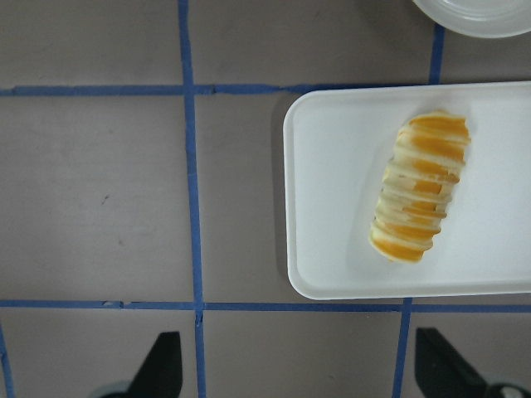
Still short of the plate at (340, 133) after the jaws advance 100 millimetres straight ahead? (yes/no) yes
How distant is the bread from the gripper fingertips? 241 millimetres
Which way should you move, and how far in each direction, so you point directly at the plate at (340, 133)? 60 millimetres to the right and 103 millimetres up
